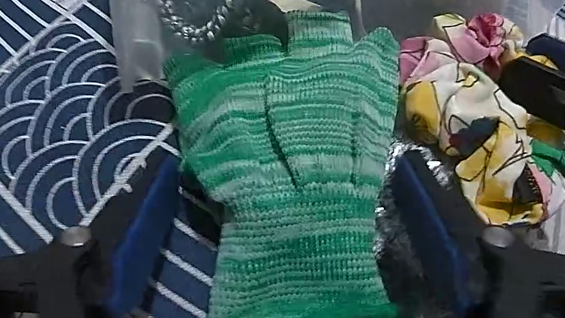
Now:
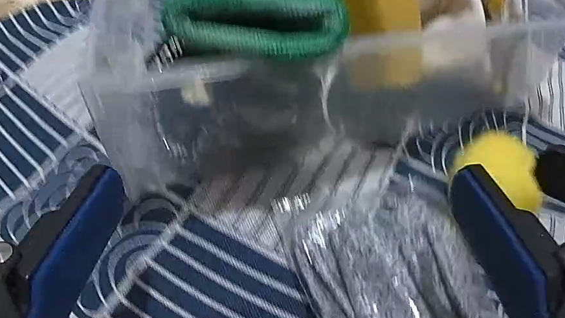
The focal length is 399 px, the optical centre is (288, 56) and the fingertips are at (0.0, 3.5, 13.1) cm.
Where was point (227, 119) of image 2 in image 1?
out of view
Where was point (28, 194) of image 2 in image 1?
out of view
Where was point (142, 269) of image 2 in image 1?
[132, 170]
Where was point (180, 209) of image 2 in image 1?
[179, 104]
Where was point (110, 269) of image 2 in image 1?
[93, 168]
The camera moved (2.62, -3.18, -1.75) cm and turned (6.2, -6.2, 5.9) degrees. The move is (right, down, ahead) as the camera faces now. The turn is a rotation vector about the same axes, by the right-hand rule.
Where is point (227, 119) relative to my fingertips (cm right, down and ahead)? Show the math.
Same point in image 1: out of view, so can't triangulate
Depth by eye ≈ 14.9 cm
Right of the camera = (x − centre x) × depth ÷ focal length = (227 − 288) × 14.9 ÷ 399 = -2.3 cm
Down from the camera = (y − centre y) × depth ÷ focal length = (119 − 56) × 14.9 ÷ 399 = 2.4 cm
Offset = (right, down, depth) − fingertips = (-2.3, 2.4, 14.9) − (0.0, 3.5, 13.1) = (-2.3, -1.1, 1.8) cm
Between the fingers? no
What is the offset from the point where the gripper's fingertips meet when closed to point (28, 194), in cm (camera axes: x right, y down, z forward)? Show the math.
Same point in image 1: out of view, so can't triangulate
Depth by eye ≈ 15.5 cm
Right of the camera ≈ -12.6 cm
Down from the camera ≈ 6.7 cm
Offset = (right, down, depth) − fingertips = (-12.6, 6.7, 15.5) − (0.0, 3.5, 13.1) = (-12.6, 3.2, 2.4) cm
Between the fingers? no
